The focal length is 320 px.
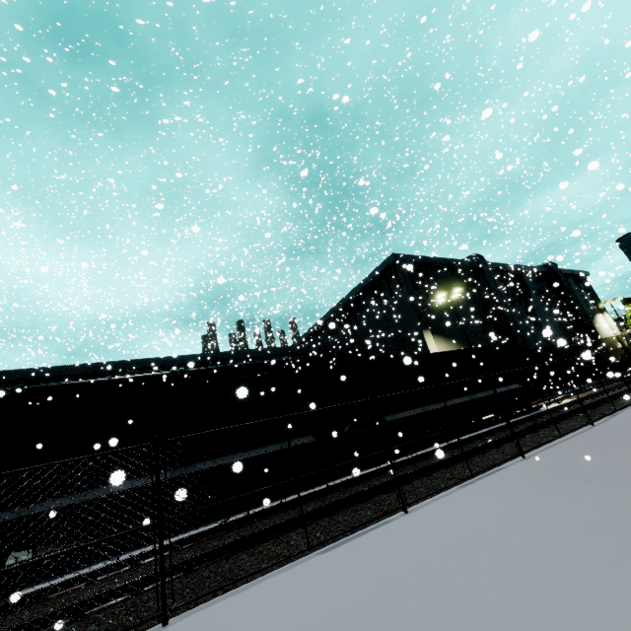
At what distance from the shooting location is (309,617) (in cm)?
328

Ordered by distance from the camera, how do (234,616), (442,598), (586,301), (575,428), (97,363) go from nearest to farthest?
(442,598) → (234,616) → (575,428) → (97,363) → (586,301)

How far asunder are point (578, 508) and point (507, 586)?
2.18 m

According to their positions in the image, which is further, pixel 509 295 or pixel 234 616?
pixel 509 295

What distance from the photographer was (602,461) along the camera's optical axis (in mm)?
6723

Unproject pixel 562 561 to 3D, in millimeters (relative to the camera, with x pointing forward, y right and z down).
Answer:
(3576, 2799, 2788)

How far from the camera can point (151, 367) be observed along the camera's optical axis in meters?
25.8

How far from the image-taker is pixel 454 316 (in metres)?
31.3

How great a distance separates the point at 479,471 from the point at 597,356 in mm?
47073

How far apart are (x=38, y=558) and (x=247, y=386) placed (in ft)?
24.6

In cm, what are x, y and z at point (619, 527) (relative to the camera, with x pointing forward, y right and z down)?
(407, 392, 274)

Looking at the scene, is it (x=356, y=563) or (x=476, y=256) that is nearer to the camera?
(x=356, y=563)

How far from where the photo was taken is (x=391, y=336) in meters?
31.7

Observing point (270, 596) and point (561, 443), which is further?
point (561, 443)

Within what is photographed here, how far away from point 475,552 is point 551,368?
39988 millimetres

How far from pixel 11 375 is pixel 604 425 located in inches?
1259

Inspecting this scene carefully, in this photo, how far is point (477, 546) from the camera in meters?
3.96

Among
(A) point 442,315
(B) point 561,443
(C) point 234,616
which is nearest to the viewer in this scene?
(C) point 234,616

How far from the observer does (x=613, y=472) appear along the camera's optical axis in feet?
20.2

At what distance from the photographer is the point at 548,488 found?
542cm

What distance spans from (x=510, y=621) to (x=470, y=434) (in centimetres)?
1306

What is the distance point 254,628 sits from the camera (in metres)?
3.31

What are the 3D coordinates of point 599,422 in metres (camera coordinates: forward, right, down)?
(10.49, 9.46, 3.56)
